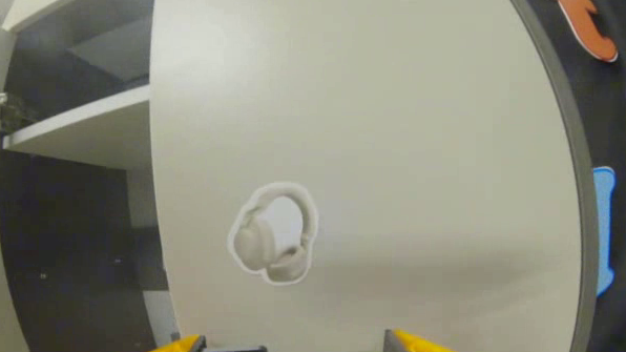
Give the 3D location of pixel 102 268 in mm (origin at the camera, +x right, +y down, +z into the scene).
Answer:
(-304, 148, 403)

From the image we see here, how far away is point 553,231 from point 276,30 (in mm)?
217

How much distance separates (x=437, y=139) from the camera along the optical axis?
0.573 ft

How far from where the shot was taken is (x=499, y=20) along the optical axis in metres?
0.188

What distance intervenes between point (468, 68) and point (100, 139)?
35.9cm

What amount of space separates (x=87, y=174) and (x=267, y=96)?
38.2 cm

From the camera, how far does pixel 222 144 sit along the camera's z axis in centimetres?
17.7

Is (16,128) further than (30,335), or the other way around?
(16,128)

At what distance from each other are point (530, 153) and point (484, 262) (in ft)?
0.260

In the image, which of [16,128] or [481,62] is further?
[16,128]

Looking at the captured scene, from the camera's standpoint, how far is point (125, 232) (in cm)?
48.4

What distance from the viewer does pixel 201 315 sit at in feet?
0.536

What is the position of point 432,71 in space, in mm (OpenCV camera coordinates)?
(70, -69, 181)

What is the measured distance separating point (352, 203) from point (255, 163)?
55mm

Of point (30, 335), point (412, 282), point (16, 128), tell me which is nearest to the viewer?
point (412, 282)

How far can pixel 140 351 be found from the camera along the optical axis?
42.7cm

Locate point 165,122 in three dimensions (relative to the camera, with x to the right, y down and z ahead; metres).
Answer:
(-0.085, -0.037, 0.182)

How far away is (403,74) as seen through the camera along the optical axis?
0.180 meters

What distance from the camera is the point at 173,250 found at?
0.557ft

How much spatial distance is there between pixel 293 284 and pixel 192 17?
198 millimetres

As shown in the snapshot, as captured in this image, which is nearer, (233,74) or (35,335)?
(233,74)

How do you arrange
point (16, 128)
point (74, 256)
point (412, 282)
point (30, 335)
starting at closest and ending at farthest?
1. point (412, 282)
2. point (30, 335)
3. point (16, 128)
4. point (74, 256)

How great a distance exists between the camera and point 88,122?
0.263 meters
